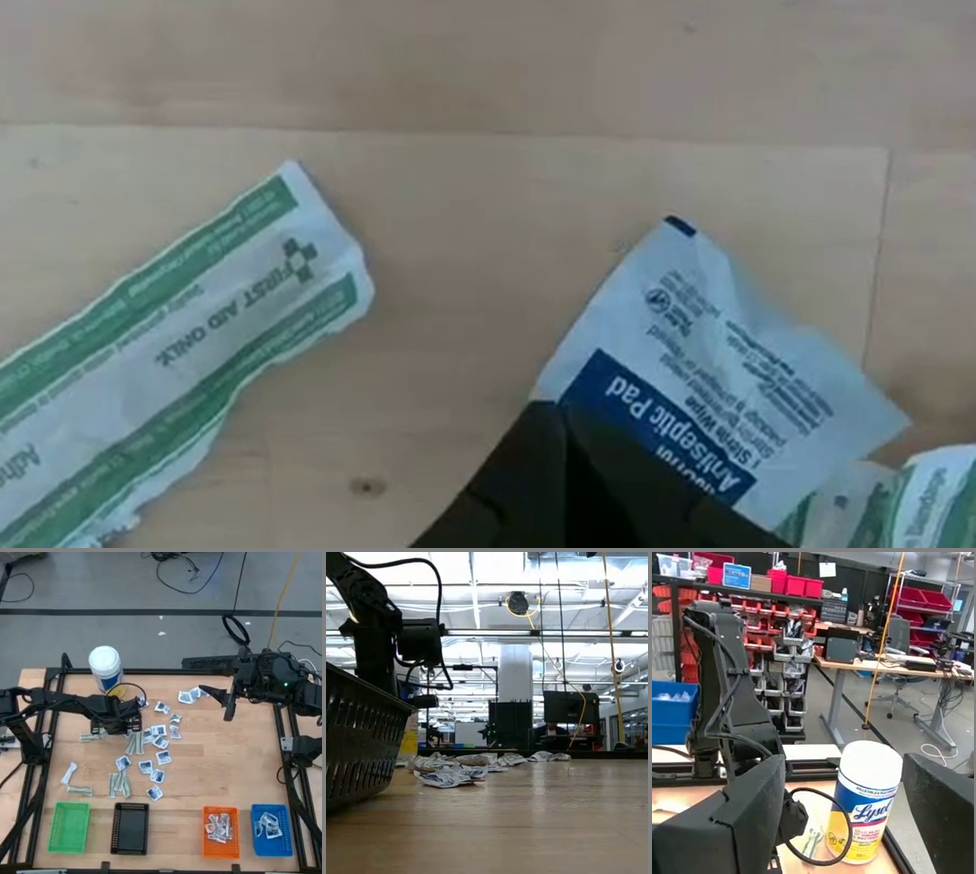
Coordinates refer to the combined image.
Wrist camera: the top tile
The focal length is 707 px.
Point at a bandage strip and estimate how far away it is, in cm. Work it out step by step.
Pixel: (94, 427)
Endpoints: (41, 338), (164, 490)
Apparent size = √((164 - 41)² + (490 - 338)²) = 196 px
Real size ≈ 2.9 cm
Distance from the camera = focal length × real size / apparent size = 707 × 2.9 / 196 = 10.5 cm
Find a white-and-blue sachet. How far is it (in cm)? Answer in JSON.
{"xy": [744, 374], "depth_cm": 11.6}
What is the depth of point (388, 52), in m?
0.10
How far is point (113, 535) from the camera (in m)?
0.11
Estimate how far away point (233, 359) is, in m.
0.10
